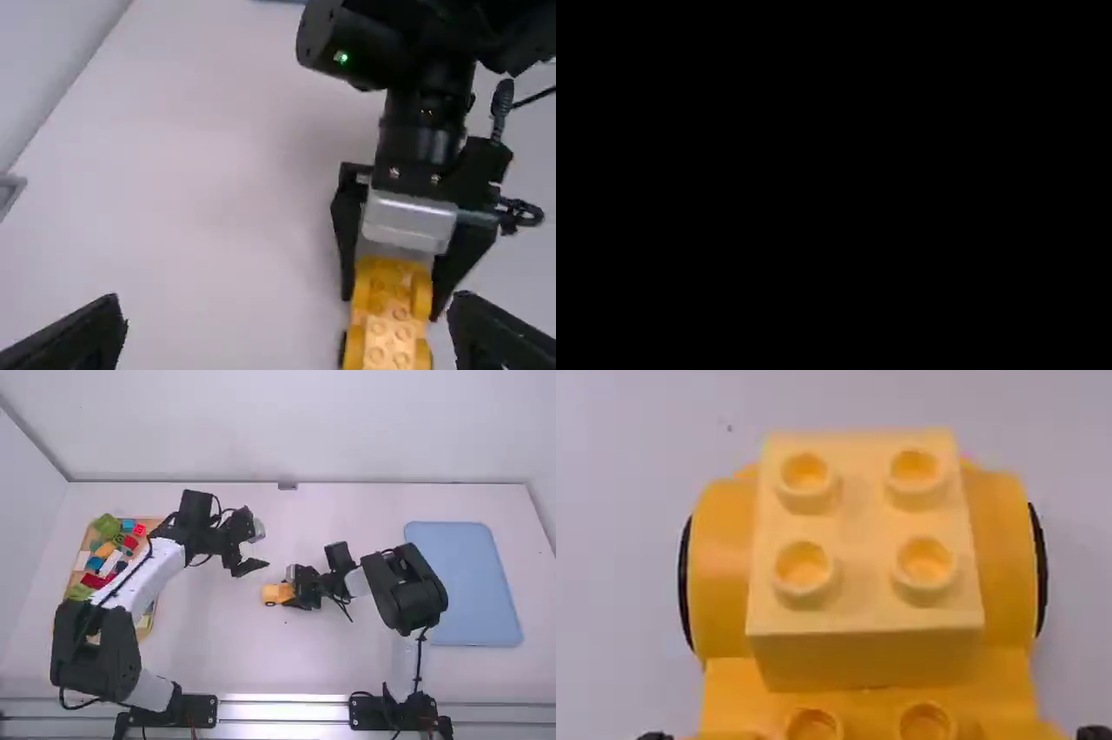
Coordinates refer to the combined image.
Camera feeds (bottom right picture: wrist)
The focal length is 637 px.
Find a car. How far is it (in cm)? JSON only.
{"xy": [872, 708], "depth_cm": 8.6}
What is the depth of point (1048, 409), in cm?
16.2
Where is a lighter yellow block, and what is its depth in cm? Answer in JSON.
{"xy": [862, 529], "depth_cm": 8.7}
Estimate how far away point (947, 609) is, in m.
0.080
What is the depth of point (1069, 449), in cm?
15.4
